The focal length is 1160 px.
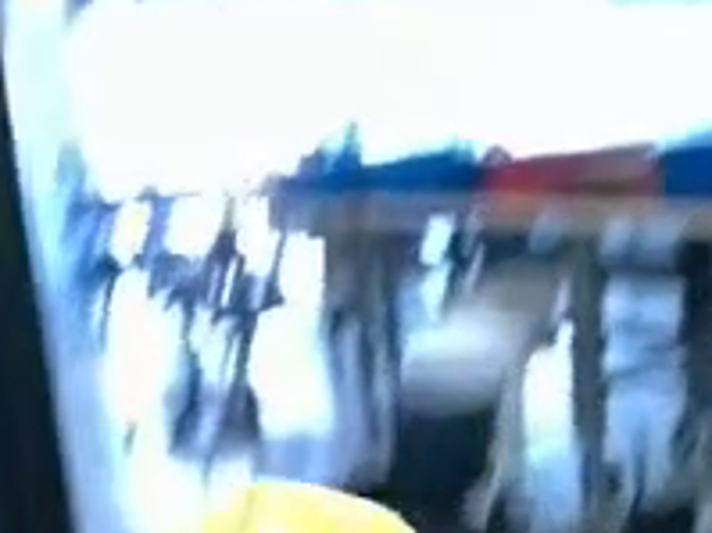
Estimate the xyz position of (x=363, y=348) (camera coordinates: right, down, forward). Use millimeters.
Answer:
(13, 318, 4475)

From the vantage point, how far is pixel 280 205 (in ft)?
14.73

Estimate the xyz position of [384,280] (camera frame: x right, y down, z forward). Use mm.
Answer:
(91, 61, 4480)

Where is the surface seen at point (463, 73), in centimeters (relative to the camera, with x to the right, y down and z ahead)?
(38.6, -72.8, 465.4)

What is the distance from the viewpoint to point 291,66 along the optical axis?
4.61 m

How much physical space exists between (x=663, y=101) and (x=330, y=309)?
57.96 inches

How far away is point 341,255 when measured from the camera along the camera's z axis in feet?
14.66

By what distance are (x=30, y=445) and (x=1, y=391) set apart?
0.091 ft

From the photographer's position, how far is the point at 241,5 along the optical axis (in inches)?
179.70

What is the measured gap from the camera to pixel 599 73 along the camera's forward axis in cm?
467.0

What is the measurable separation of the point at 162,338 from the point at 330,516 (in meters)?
4.38

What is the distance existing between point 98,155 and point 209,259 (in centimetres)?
60.5

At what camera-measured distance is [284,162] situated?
4619mm

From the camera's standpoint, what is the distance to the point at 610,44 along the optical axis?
4.66m

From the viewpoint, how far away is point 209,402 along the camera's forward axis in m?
4.39

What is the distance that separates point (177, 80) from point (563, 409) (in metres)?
1.91

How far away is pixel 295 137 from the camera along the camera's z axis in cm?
462.4
